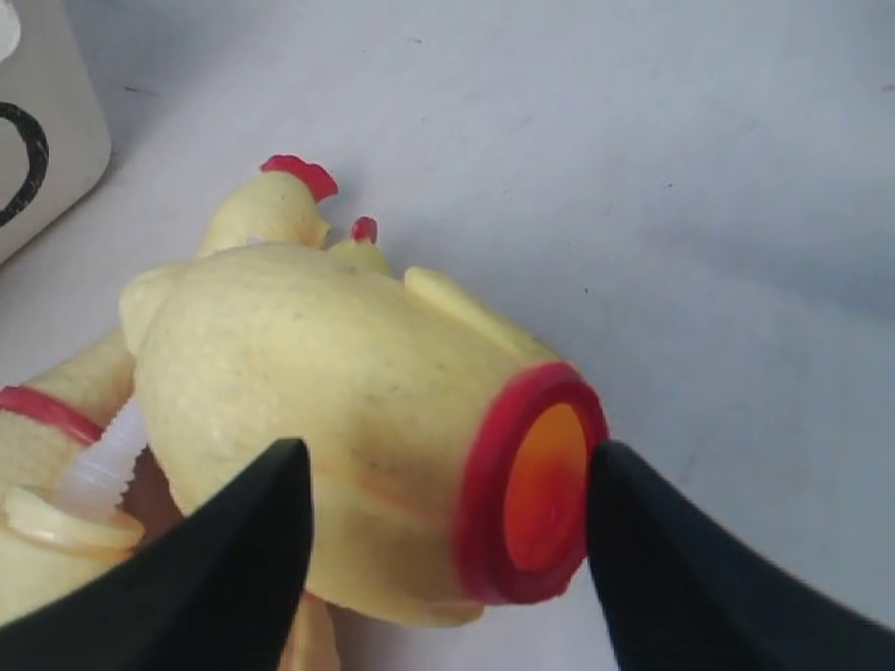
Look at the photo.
Where does the white ribbed tube sit laterally compared with the fingertips?
A: 10.4 cm right
B: 10.4 cm left
B
Quick check: fingertips to the white ribbed tube, along the approach axis, how far?
A: 28.5 cm
B: 14.4 cm
C: 7.2 cm
C
